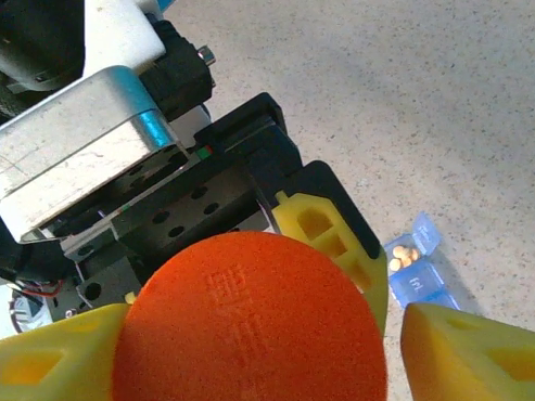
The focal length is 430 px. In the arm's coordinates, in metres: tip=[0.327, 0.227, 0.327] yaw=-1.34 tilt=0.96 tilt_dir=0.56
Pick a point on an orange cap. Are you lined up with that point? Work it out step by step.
Orange cap: pixel (252, 330)
Going straight down, the gripper lands at: (270, 324)
Offset right in the picture ≈ 0.005 m (measured parallel to the ground, though from here the point appears left of the landing spot)
Offset up in the picture ≈ -0.002 m
Picture right, in the arm's axes = (cos(yaw), sin(yaw)) = (cos(-1.34), sin(-1.34)) = (0.229, -0.973)
Picture up, in the arm's axes = (-sin(yaw), cos(yaw)) = (0.973, 0.229)
Move = offset right · picture right + offset up · picture up = 0.005 · (0.229, -0.973) + (-0.002) · (0.973, 0.229) = (-0.001, -0.005) m
Target = tip + move = (0.327, 0.227) + (-0.001, -0.005) = (0.326, 0.222) m
Length of the move = √((-0.001)² + (-0.005)²) = 0.005 m
Lined up (within 0.02 m)? 0.005 < 0.02, so yes
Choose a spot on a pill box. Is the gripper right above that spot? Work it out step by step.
Pill box: pixel (416, 281)
Going straight down, the gripper lands at: (270, 324)
Offset right in the picture ≈ -0.001 m
Offset up in the picture ≈ 0.055 m
Picture right, in the arm's axes = (cos(yaw), sin(yaw)) = (cos(-1.34), sin(-1.34)) = (0.229, -0.973)
Picture up, in the arm's axes = (-sin(yaw), cos(yaw)) = (0.973, 0.229)
Move = offset right · picture right + offset up · picture up = -0.001 · (0.229, -0.973) + 0.055 · (0.973, 0.229) = (0.053, 0.014) m
Target = tip + move = (0.327, 0.227) + (0.053, 0.014) = (0.380, 0.241) m
Length of the move = √(0.053² + 0.014²) = 0.055 m
Lined up (within 0.02 m)? 0.055 ≥ 0.02, so no
